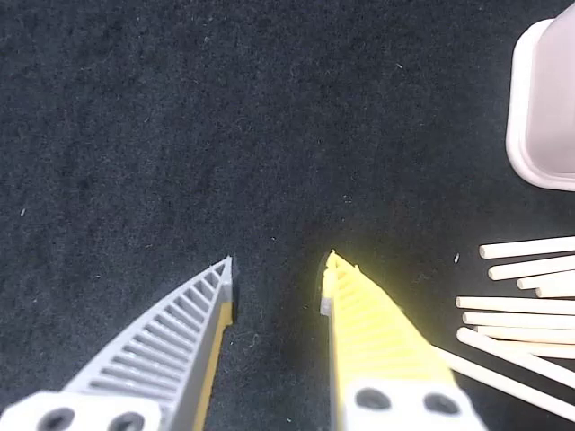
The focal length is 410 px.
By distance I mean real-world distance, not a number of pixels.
**Question:** Distance of the point at [556, 409] relative to the point at [214, 400]? Answer in a sentence.
**Answer:** The distance separating the point at [214, 400] and the point at [556, 409] is roughly 136 millimetres.

**Question:** What's the depth to the point at [556, 409]? Answer in a sentence.
**Answer:** From the lens, the point at [556, 409] is about 161 millimetres away.

**Question:** Guess how far the point at [118, 251] is from the lens. Answer in a sentence.
**Answer:** From the viewpoint of this photo, the point at [118, 251] is 168 millimetres away.

**Question:** Tell me the distance from the camera to the point at [495, 262]. Answer in a sentence.
**Answer:** The camera sees the point at [495, 262] at a depth of 168 millimetres.

**Question:** Range to the point at [151, 130]? Answer in a sentence.
**Answer:** The z-distance from the camera to the point at [151, 130] is 174 millimetres.

**Question:** Is it the case that the point at [405, 355] lies farther from the camera than the point at [143, 218]?
**Answer:** No.

